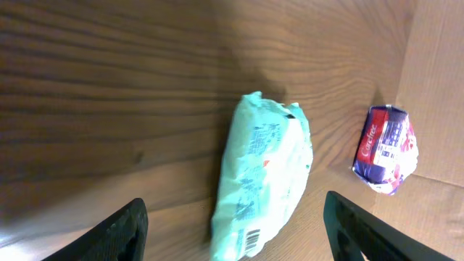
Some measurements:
To line the purple pack up with the gripper, the robot's other arm would have to move it in this image to the left.
Compared with the barcode, the purple pack is, in distance from the camera, farther.
Moving the purple pack over to the barcode requires a horizontal shift in the frame to the left.
The way the purple pack must go, vertically in the frame, to land at the barcode is down.
